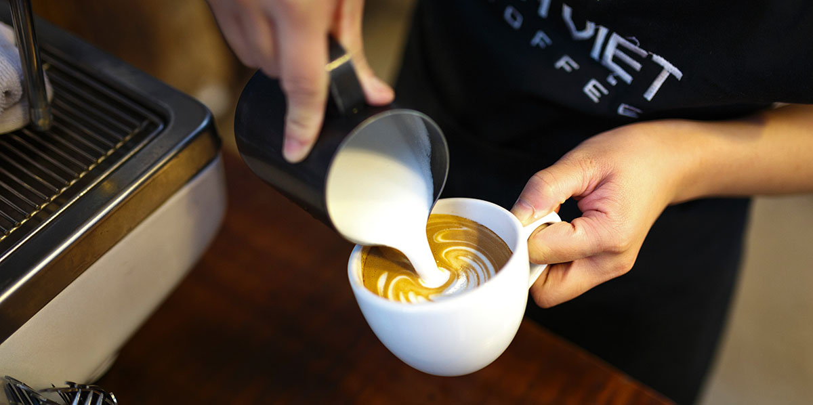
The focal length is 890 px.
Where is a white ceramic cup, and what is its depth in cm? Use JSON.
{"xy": [463, 312], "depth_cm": 46.2}
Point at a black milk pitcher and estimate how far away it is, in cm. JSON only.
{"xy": [332, 135], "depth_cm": 43.8}
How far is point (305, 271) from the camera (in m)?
0.674
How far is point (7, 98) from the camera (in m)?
0.523
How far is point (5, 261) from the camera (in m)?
0.480
